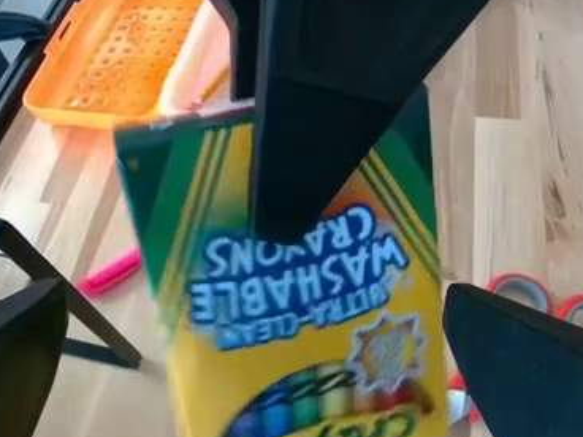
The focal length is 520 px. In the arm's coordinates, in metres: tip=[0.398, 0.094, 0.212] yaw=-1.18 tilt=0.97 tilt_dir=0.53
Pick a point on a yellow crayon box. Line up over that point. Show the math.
Yellow crayon box: at (297, 293)
Going straight down, the gripper lands at: (275, 333)
Offset right in the image ~ 0.006 m
Offset up in the image ~ 0.007 m
Image right, in the arm's axes = (cos(yaw), sin(yaw)) = (cos(-1.18), sin(-1.18)) = (0.381, -0.925)
Image up, in the arm's axes = (-sin(yaw), cos(yaw)) = (0.925, 0.381)
Move = offset right * image right + offset up * image up = 0.006 * (0.381, -0.925) + 0.007 * (0.925, 0.381) = (0.009, -0.003) m
Goal = tip + move = (0.398, 0.094) + (0.009, -0.003) = (0.407, 0.091) m
Distance to move = sqrt(0.009**2 + (-0.003)**2) = 0.009 m
Lined up before the move (within 0.02 m)? 0.009 < 0.02, so yes
